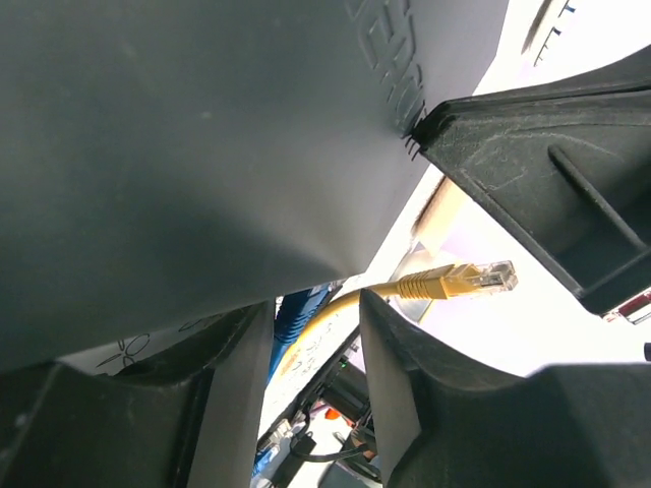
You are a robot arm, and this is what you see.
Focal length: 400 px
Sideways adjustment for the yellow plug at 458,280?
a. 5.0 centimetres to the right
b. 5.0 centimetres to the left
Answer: a
